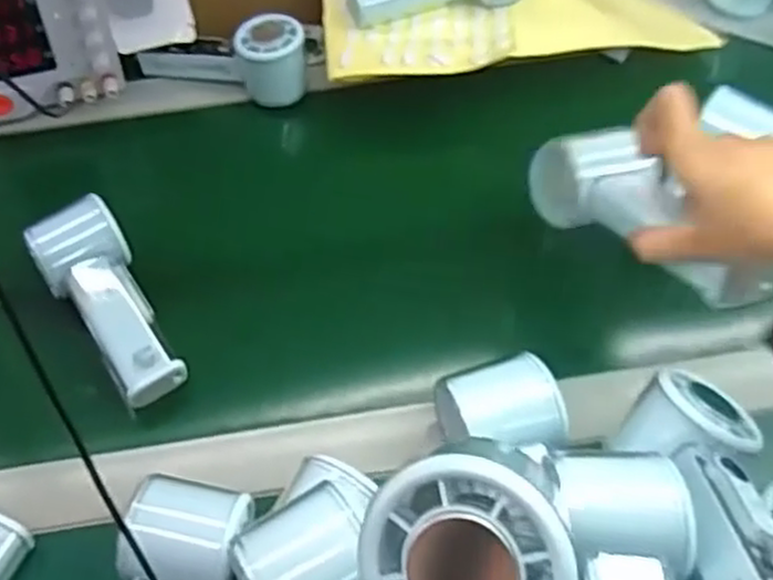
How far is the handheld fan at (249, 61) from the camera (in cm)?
66.6
